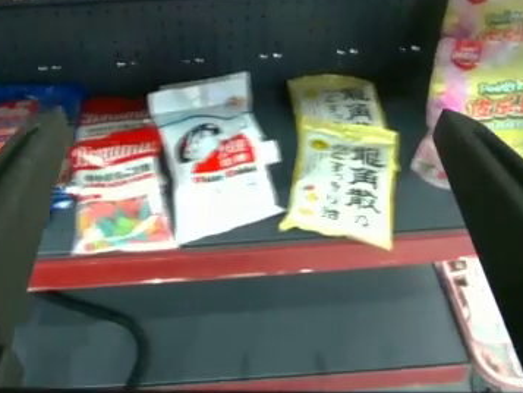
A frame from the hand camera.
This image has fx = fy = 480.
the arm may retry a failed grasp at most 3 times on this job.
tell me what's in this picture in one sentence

a gripper's dark fingers frame a store shelf with a red front edge, where several colorful candy-style packets are lying or leaning.

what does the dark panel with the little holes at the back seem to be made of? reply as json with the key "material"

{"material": "metal"}

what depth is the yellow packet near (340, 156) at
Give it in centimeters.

66 centimetres.

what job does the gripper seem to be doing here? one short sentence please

it seems to be picking or restocking snack packets on a store shelf.

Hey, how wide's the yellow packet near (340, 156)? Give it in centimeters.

13 centimetres.

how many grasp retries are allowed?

3 retries at most

